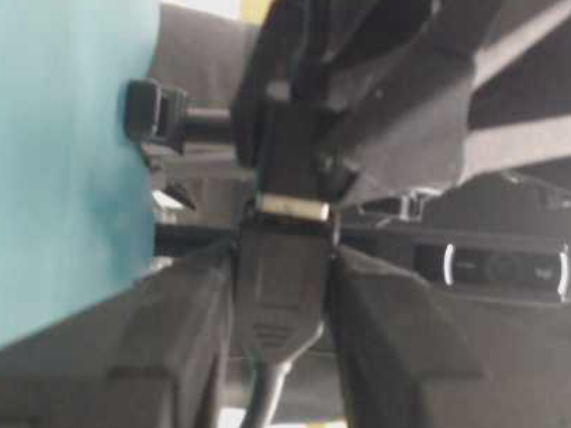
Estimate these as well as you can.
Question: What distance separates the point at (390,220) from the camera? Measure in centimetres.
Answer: Approximately 54.5 cm

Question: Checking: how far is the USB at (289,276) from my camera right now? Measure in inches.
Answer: Approximately 6.2 in

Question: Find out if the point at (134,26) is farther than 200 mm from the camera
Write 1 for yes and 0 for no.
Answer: 1

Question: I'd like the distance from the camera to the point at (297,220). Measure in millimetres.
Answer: Approximately 158 mm

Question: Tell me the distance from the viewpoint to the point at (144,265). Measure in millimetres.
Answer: Approximately 582 mm

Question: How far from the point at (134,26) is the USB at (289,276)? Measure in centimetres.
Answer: Approximately 41.3 cm

